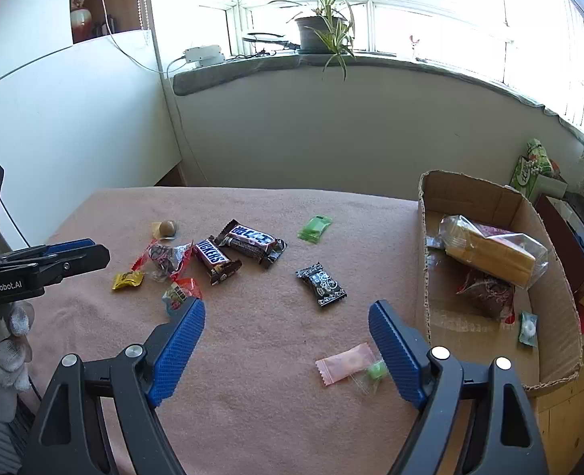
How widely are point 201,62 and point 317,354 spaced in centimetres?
87.2

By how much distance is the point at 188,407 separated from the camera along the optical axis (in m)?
0.15

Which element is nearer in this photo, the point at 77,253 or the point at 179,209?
the point at 77,253

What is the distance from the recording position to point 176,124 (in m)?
0.72

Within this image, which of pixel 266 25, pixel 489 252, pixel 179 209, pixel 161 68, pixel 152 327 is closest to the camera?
pixel 489 252

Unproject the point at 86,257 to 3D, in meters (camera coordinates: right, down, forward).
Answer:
(-0.150, 0.015, 0.135)

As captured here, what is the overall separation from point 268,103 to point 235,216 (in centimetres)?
45.8

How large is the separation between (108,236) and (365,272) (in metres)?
0.39

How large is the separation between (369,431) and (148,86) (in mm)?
913

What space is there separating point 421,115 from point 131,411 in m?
0.75

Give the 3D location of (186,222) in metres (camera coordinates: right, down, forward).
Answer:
(-0.151, -0.021, 0.332)

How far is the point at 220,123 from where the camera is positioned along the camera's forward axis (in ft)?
2.28

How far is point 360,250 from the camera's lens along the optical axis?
0.27 metres

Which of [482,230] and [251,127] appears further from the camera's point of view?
[251,127]

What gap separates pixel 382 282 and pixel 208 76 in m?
0.72

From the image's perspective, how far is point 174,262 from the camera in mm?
243

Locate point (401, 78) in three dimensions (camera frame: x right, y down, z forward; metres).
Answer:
(0.290, -0.412, 0.502)

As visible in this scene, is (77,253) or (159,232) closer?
(77,253)

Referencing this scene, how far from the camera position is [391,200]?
0.34 metres

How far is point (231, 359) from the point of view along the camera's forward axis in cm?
18.8

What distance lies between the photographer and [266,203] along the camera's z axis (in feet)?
1.15

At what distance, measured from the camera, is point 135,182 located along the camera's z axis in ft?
2.08

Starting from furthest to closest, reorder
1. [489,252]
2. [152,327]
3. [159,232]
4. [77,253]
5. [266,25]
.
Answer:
[266,25] → [159,232] → [152,327] → [489,252] → [77,253]
